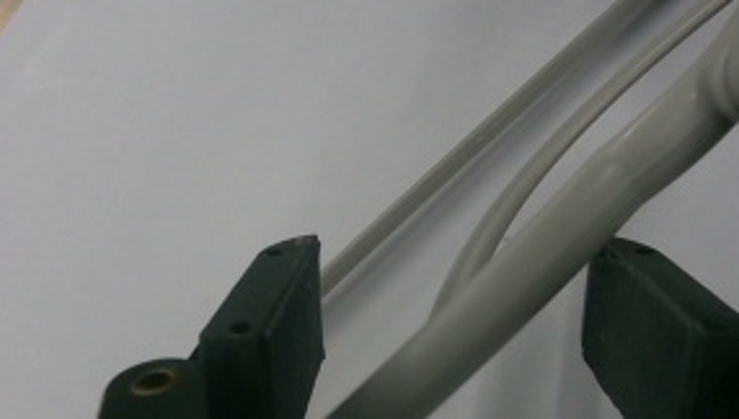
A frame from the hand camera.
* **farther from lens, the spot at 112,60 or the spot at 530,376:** spot at 112,60
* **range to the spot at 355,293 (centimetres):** 18
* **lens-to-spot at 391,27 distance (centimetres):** 25
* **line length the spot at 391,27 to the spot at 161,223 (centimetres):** 13
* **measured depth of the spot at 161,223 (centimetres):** 24
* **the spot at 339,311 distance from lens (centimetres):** 18
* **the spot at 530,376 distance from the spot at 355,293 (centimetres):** 6
